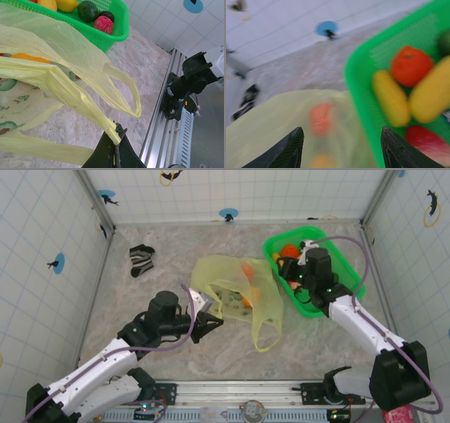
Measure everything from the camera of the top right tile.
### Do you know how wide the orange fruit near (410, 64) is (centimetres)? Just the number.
6.3

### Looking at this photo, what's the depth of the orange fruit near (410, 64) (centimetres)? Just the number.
23.5

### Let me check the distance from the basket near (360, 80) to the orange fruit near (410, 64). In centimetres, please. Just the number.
9.1

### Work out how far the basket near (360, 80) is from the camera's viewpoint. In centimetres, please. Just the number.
26.6

